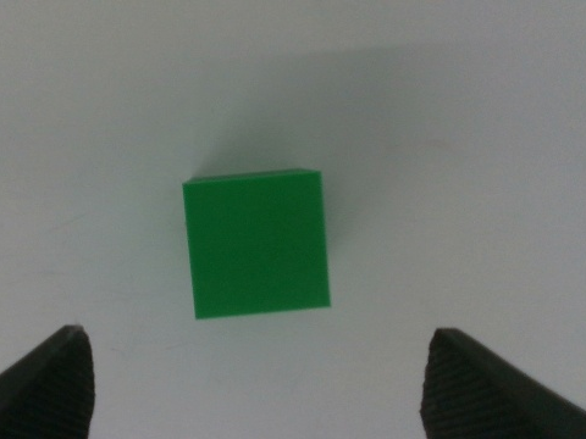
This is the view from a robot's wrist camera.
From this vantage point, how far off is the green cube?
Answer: 19.6 cm
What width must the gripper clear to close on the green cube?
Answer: 4.9 cm
